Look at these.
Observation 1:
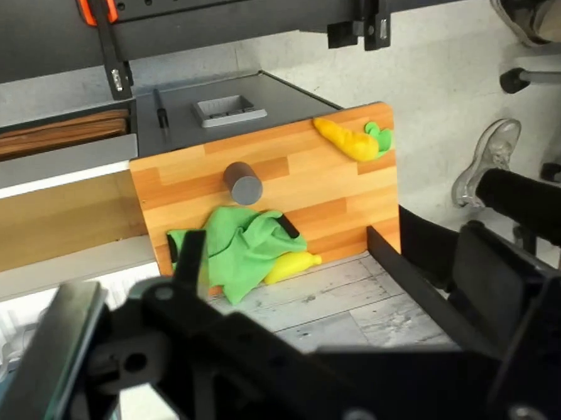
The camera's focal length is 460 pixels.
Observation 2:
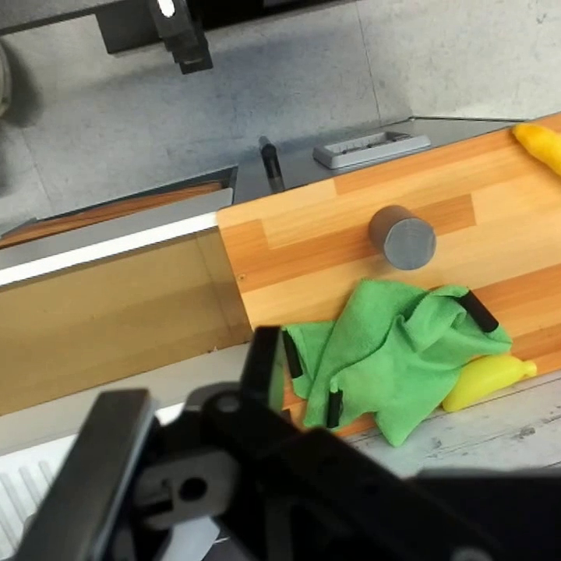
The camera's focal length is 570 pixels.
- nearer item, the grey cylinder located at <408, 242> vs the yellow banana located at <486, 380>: the grey cylinder
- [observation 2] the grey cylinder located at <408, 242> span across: 43 millimetres
